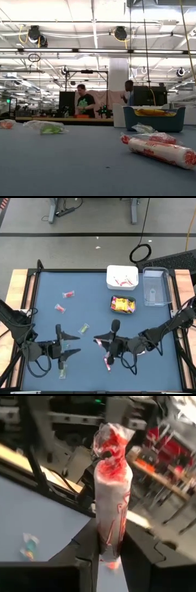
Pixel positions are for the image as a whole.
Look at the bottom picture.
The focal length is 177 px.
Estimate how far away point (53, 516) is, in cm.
47.6
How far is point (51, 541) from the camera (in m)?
0.41
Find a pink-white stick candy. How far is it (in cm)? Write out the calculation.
Pixel: (111, 488)
Edges: (94, 495), (129, 496)
Apparent span = √((129 - 94)² + (496 - 495)²) = 35 px
Physical span ≈ 1.3 cm
Depth = focal length × physical span / apparent span = 177 × 1.3 / 35 = 6.6 cm
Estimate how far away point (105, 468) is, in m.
0.06
